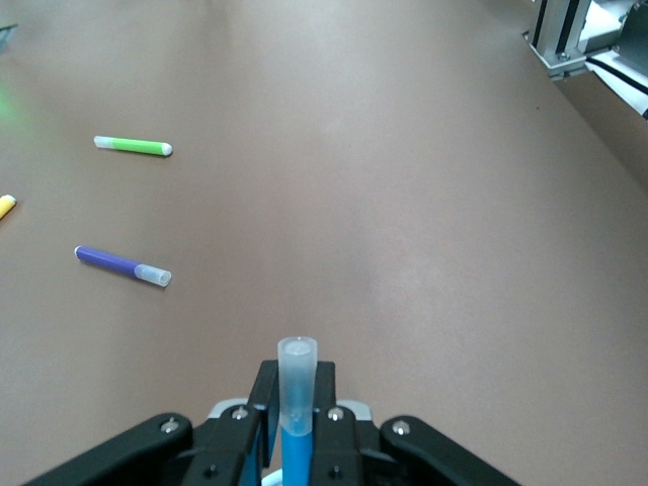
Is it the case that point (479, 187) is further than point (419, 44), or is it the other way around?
point (419, 44)

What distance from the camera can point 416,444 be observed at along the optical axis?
103mm

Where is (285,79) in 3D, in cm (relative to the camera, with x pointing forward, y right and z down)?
(52.7, -5.6, -22.3)

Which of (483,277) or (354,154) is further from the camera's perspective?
(354,154)

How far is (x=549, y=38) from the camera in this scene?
43.3 cm

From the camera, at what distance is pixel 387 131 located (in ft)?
1.41

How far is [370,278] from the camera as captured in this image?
0.34 meters

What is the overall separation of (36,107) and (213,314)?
56.8cm

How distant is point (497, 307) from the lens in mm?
302

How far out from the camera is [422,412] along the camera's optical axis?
275 millimetres

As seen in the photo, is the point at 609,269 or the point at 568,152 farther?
the point at 568,152

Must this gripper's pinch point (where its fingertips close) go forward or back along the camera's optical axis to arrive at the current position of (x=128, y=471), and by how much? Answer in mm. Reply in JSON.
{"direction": "back", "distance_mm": 70}

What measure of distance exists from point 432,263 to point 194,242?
24.1 cm

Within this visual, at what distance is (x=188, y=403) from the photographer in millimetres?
319

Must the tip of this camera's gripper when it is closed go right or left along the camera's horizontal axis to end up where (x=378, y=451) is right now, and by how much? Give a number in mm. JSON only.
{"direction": "right", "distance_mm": 25}

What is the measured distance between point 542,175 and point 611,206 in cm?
6.0

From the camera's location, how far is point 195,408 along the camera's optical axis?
31.5 centimetres

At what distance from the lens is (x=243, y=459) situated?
9.3 centimetres

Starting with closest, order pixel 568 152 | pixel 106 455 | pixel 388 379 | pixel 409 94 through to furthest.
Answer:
pixel 106 455 → pixel 388 379 → pixel 568 152 → pixel 409 94

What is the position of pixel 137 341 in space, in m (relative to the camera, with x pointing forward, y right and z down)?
(0.361, -0.176, 0.090)

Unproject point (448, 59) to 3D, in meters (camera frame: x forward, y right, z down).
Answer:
(0.472, 0.147, -0.225)

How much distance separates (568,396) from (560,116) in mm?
270

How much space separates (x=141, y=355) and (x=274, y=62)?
425 millimetres

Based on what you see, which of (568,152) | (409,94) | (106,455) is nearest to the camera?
(106,455)

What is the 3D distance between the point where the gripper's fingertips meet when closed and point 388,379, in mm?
147

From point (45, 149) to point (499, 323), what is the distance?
0.65 meters

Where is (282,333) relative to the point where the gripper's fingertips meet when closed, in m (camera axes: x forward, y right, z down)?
(0.168, -0.026, 0.016)
